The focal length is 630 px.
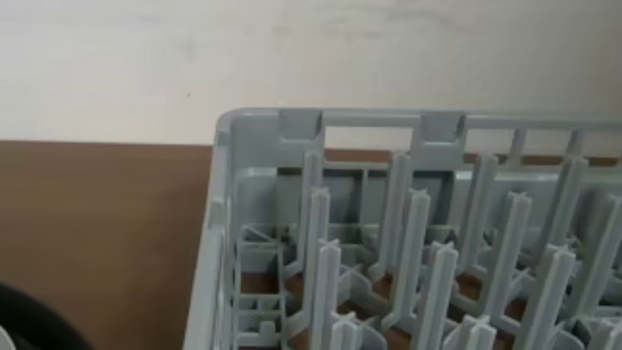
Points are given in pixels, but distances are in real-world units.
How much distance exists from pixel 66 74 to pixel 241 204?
26.5cm

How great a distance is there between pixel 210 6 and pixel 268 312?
0.32 m

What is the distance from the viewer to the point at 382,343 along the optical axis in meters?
0.34

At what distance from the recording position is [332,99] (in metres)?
0.62

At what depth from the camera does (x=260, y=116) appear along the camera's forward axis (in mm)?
424

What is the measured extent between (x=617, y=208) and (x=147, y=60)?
0.41 meters

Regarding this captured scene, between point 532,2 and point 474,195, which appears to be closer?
point 474,195

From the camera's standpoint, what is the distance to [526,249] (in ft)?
1.47

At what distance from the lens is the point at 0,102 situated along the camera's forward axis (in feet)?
1.95

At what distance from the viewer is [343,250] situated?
0.43 meters

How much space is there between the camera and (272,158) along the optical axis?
43.9cm

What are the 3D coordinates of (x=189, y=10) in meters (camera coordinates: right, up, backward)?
(-0.113, 0.151, -0.574)

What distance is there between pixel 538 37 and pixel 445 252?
1.251 feet

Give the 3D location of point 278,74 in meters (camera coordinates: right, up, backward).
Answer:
(-0.033, 0.096, -0.603)

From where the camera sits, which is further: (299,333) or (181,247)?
(181,247)

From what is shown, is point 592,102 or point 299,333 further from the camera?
point 592,102

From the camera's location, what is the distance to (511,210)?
0.36 metres

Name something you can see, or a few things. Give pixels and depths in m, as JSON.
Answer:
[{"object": "rack wall", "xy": [260, 349], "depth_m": 0.345}]
